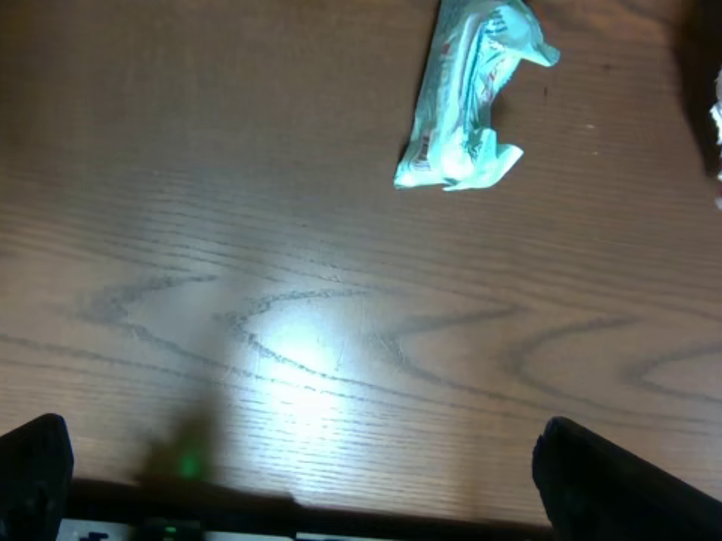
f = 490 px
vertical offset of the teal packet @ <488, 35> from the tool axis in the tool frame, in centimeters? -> Up by 7.2 centimeters
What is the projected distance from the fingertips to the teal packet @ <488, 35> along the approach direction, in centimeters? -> 20.4 centimeters
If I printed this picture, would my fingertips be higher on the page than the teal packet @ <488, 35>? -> No
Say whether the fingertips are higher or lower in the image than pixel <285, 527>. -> Higher
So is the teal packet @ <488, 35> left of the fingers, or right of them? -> Right
